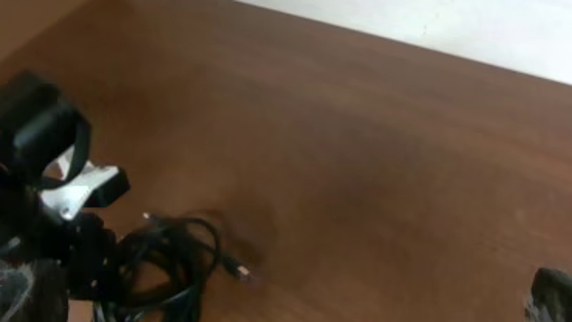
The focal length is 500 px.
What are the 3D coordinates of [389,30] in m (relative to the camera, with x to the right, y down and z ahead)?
(0.148, -0.186, 0.697)

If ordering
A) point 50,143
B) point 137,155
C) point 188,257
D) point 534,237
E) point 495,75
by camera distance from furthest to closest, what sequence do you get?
point 137,155 > point 495,75 > point 188,257 > point 534,237 > point 50,143

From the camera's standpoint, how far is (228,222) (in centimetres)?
57.2

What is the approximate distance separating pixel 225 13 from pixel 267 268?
504 millimetres

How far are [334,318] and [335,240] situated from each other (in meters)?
0.08

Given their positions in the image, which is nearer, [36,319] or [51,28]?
[36,319]

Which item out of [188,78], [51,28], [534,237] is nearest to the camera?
[534,237]

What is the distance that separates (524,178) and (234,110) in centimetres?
37.2

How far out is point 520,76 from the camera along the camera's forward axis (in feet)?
1.98

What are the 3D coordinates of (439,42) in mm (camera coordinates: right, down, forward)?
(206, -159, 656)

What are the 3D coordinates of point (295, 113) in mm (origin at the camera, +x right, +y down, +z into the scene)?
(13, -63, 660)

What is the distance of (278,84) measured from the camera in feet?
2.31

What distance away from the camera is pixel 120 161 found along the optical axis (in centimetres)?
67.9

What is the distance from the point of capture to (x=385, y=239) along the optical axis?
0.51 meters

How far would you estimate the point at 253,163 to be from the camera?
621 millimetres

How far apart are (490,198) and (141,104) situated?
500mm

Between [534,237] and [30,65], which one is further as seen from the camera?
[30,65]

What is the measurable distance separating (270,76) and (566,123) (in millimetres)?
385

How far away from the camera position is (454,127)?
58.0 cm

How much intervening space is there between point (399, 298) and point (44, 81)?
35.5 centimetres

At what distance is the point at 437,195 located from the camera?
52.9cm

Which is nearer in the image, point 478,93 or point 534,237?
point 534,237

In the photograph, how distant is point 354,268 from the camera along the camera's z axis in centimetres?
49.9
